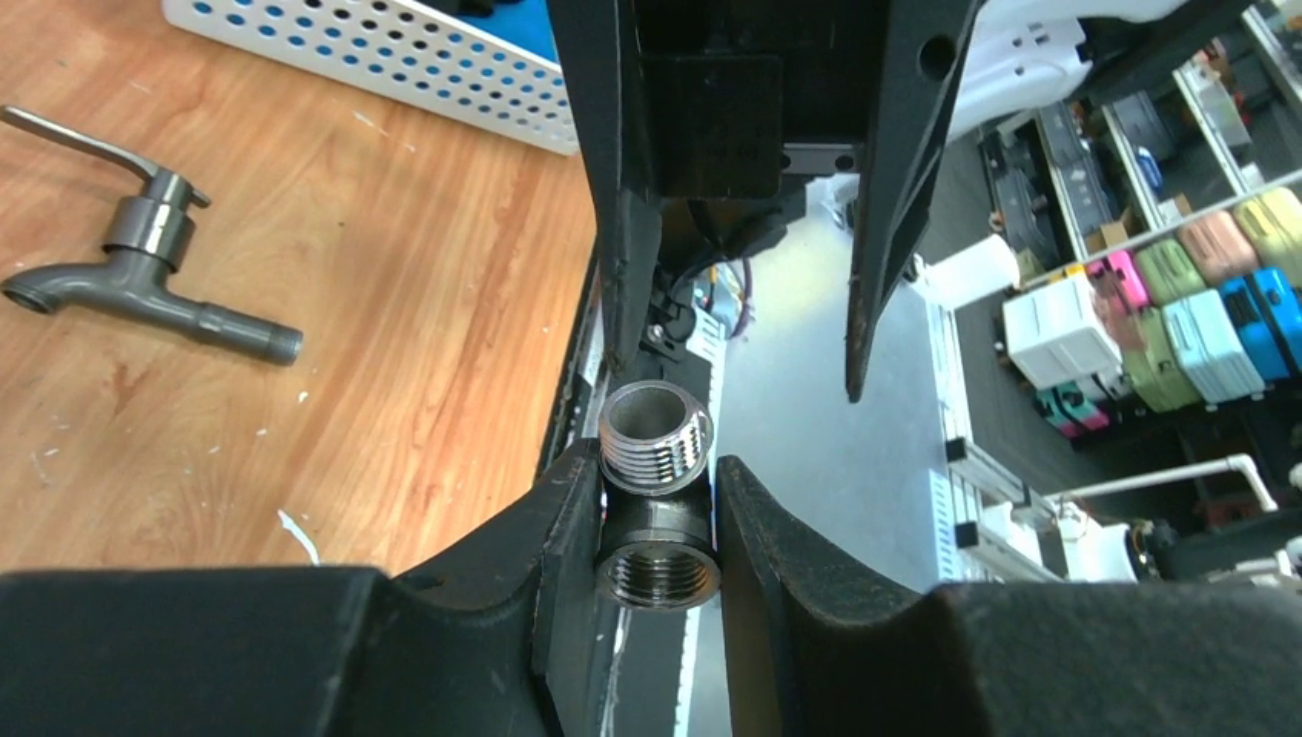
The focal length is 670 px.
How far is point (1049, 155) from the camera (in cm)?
434.0
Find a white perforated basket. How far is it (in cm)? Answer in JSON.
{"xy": [390, 46], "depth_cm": 39.0}
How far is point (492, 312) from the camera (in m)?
0.430
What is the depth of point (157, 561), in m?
0.272
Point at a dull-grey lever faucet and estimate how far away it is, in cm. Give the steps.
Position in the image: (120, 287)
Edges: (116, 313), (172, 172)
Apparent size = √((172 - 116)² + (313 - 172)²) = 152 px
Physical size ≈ 6.8 cm
Depth = focal length × physical size / apparent size = 670 × 6.8 / 152 = 30.0 cm
